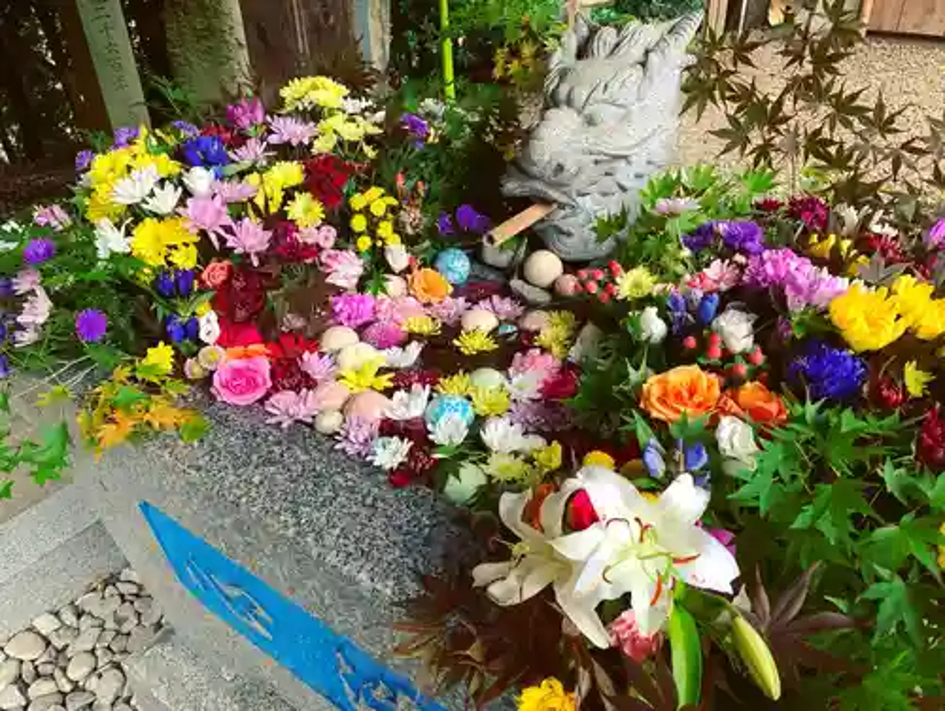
the yellow chrysanthemum at <866, 318> breadth: 0.10 m
the stone dragon statue maximum length: 0.40 m
3D distance between the bamboo stalk at <518, 224> and the yellow chrysanthemum at <866, 318>: 0.70 m
the blue flower at <830, 373> est. width: 0.09 m
